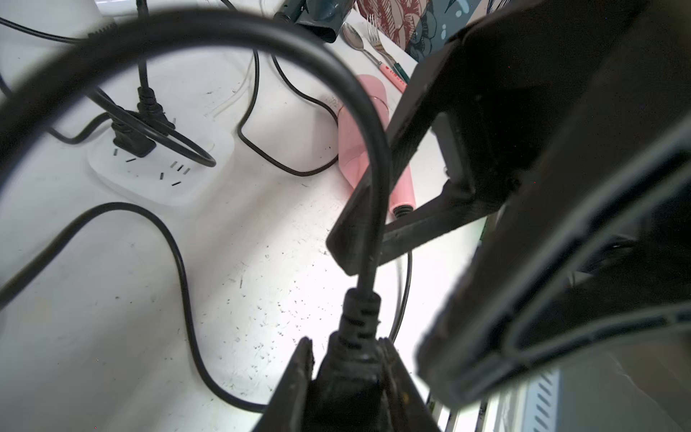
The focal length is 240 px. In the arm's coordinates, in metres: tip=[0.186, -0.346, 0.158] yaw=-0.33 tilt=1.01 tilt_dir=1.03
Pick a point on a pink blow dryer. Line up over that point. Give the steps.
Pink blow dryer: pixel (353, 165)
Going straight down, the gripper lands at: (293, 353)
Gap right in the image ≈ 0.042 m
Gap up in the image ≈ 0.168 m
Image right, in the arm's axes = (cos(yaw), sin(yaw)) = (cos(-0.33), sin(-0.33)) = (0.946, -0.324)
Image up, in the arm's axes = (-sin(yaw), cos(yaw)) = (0.324, 0.946)
Move = gap right × image right + gap up × image up = 0.042 × (0.946, -0.324) + 0.168 × (0.324, 0.946) = (0.094, 0.145) m
Target = tip + move = (0.186, -0.346) + (0.094, 0.145) = (0.280, -0.201) m
Length of the move = √(0.094² + 0.145²) = 0.173 m
Lined up before the move (within 0.02 m)? 0.173 ≥ 0.02, so no
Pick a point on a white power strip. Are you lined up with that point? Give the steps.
White power strip: pixel (162, 180)
Going straight down, the gripper lands at: (293, 353)
Gap right in the image ≈ -0.131 m
Gap up in the image ≈ 0.123 m
Image right, in the arm's axes = (cos(yaw), sin(yaw)) = (cos(-0.33), sin(-0.33)) = (0.946, -0.324)
Image up, in the arm's axes = (-sin(yaw), cos(yaw)) = (0.324, 0.946)
Move = gap right × image right + gap up × image up = -0.131 × (0.946, -0.324) + 0.123 × (0.324, 0.946) = (-0.084, 0.159) m
Target = tip + move = (0.186, -0.346) + (-0.084, 0.159) = (0.102, -0.187) m
Length of the move = √((-0.084)² + 0.159²) = 0.180 m
Lined up (within 0.02 m)? 0.180 ≥ 0.02, so no
